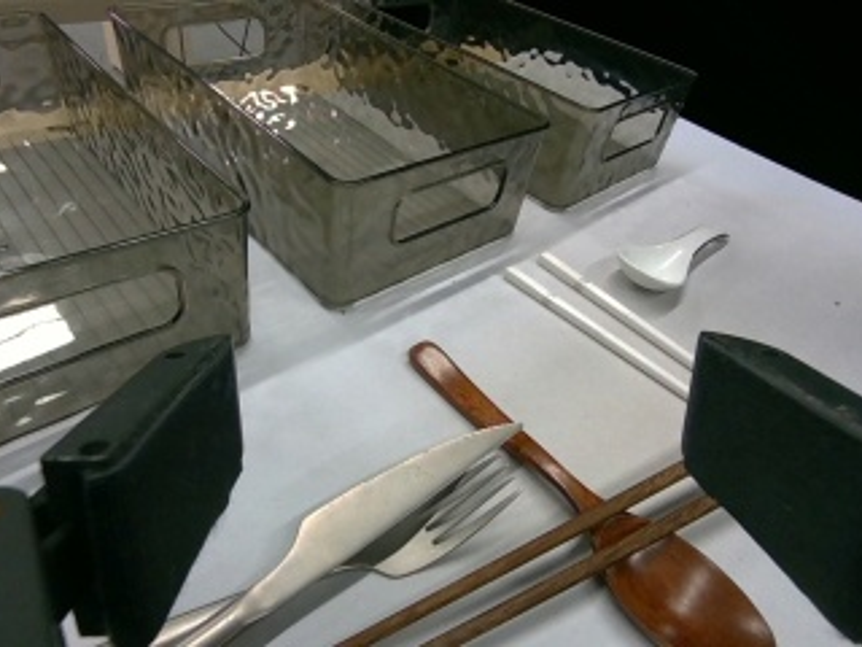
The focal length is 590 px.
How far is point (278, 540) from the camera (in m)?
0.21
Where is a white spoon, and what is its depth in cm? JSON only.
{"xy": [658, 265], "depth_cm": 35.7}
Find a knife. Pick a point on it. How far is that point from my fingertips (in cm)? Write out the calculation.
Where the fingertips would meet: at (466, 363), depth ≈ 11.4 cm
Knife: at (373, 505), depth ≈ 21.2 cm
Forward = object depth - fingertip depth = 21.2 - 11.4 = 9.8 cm
Right of the fingertips ≈ -2.6 cm
Down from the fingertips ≈ 5.8 cm
Straight-line distance = √(forward² + right² + down²) = √(9.8² + (-2.6)² + 5.8²) = 11.7 cm
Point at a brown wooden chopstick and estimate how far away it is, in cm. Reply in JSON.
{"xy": [669, 475], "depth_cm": 23.5}
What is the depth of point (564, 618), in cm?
20.8
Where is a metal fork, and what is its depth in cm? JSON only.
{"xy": [440, 527], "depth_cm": 22.3}
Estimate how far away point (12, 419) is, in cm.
21.7
